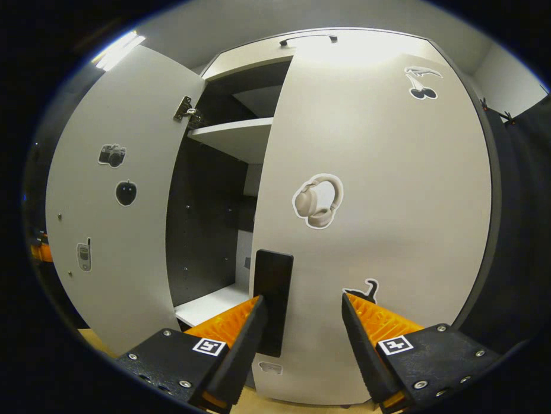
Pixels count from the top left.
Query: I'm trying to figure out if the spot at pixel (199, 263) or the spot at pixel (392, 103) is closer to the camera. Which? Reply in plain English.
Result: The spot at pixel (392, 103) is the nearer one.
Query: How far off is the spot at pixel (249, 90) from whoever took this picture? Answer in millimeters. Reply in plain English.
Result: 384 mm.
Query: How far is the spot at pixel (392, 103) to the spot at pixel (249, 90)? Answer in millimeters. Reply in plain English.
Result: 367 mm or so.
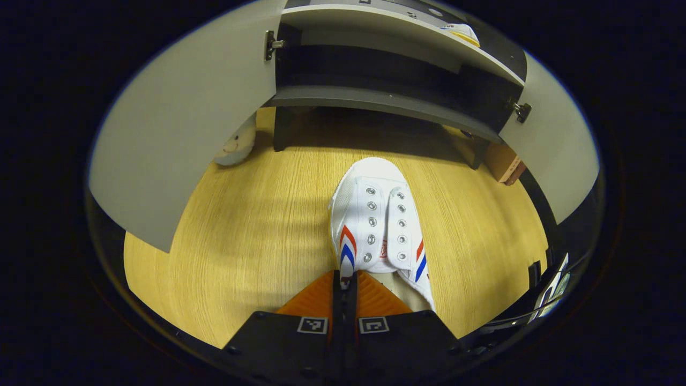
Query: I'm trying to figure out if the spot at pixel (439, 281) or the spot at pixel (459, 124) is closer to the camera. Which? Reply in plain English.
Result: The spot at pixel (439, 281) is the nearer one.
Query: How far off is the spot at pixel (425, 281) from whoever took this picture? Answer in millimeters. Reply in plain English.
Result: 118 mm.
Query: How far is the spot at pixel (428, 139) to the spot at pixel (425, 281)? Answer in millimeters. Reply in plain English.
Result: 384 mm or so.
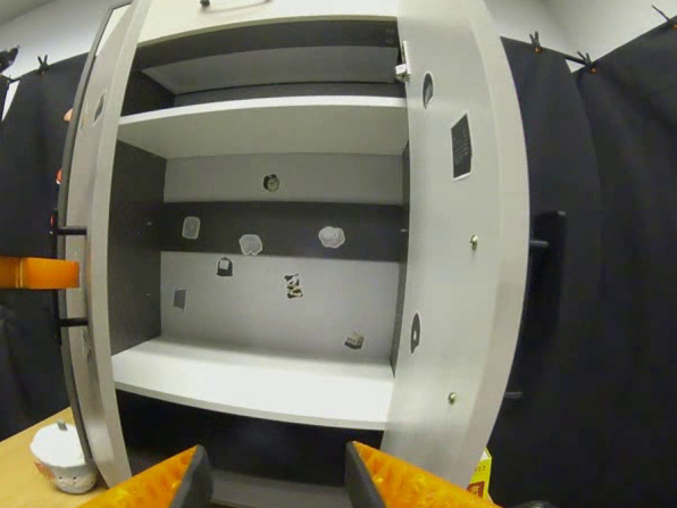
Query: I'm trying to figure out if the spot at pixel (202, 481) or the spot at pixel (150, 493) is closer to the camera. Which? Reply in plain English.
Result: The spot at pixel (150, 493) is the nearer one.
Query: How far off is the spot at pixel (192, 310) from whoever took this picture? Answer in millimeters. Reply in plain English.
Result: 532 mm.
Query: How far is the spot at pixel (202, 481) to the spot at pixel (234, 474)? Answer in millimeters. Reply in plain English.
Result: 417 mm or so.
